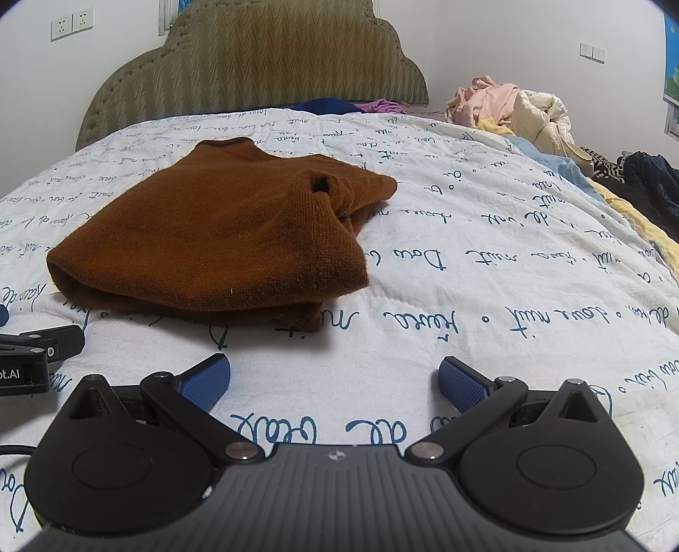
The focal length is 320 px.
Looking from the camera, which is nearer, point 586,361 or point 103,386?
point 103,386

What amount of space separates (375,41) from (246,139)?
1593 millimetres

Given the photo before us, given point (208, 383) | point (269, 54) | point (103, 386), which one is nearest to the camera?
point (103, 386)

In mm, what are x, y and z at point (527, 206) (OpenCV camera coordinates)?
(192, -77, 269)

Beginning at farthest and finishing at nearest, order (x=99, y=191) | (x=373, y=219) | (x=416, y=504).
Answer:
(x=99, y=191) → (x=373, y=219) → (x=416, y=504)

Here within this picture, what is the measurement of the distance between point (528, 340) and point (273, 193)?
0.572ft

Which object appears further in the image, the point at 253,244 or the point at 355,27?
the point at 355,27

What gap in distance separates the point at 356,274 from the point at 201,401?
7.4 centimetres

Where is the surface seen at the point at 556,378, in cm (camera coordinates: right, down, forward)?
(11.3, 4.9, 12.8)

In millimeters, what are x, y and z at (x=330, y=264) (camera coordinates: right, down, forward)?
(-2, -7, 123)

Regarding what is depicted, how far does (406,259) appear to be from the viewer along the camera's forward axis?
0.210 metres

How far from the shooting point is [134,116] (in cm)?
85.5

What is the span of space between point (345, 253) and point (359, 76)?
1.753 m

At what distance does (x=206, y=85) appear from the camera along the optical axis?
0.985 meters

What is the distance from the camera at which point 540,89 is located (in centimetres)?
135.2

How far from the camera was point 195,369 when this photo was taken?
0.100m

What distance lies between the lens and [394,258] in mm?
210

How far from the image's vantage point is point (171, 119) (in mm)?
649

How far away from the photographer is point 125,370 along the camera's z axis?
5.07 inches

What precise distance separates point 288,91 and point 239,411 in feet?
4.841

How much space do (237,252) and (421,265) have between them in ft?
0.384

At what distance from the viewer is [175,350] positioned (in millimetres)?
143

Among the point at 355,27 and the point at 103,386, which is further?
the point at 355,27
